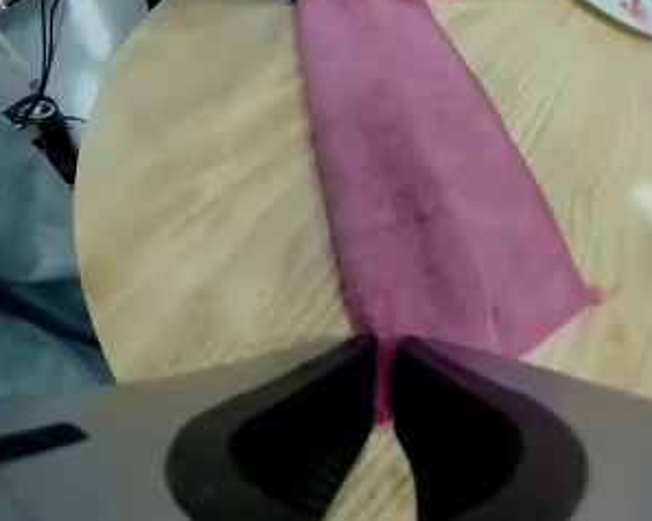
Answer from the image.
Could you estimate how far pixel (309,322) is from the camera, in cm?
12.7 cm
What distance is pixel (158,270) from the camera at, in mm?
136 mm
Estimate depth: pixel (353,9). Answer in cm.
17.5 cm
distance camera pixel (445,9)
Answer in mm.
187 mm
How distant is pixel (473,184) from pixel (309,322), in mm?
94 mm
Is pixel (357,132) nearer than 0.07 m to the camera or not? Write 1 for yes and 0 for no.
0
